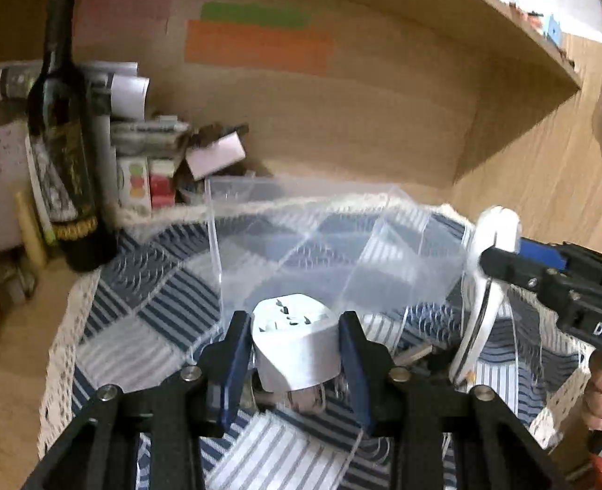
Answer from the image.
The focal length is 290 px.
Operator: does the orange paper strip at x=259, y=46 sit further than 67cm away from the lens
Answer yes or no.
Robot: No.
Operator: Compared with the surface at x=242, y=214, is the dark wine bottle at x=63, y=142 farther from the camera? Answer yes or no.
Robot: No.
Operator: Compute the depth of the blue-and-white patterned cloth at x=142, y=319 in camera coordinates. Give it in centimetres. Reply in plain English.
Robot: Close to 22.2cm.
